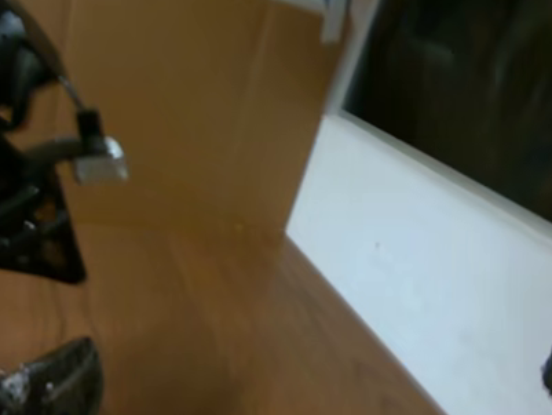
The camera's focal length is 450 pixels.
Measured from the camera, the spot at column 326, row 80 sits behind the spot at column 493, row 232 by 42 centimeters.
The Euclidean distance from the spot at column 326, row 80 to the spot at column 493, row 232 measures 60 centimeters.
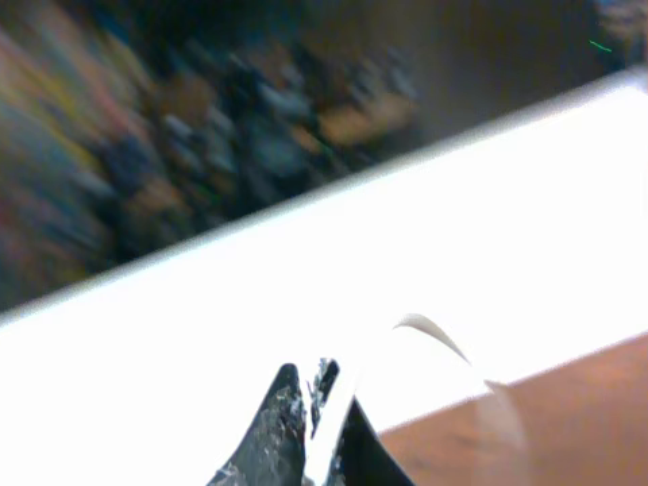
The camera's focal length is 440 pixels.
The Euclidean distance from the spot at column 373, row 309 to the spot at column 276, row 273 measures 15 centimeters.
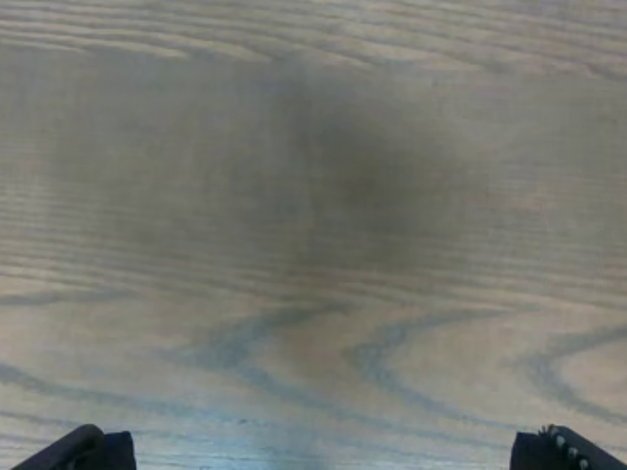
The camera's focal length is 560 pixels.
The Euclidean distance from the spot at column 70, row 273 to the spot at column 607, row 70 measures 42 centimeters.
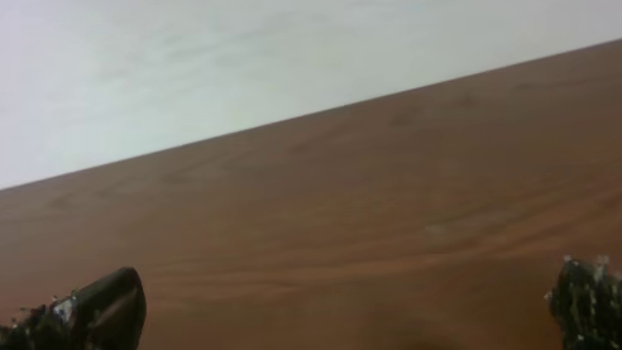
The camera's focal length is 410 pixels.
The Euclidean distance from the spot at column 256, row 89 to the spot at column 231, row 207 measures 22 centimeters.
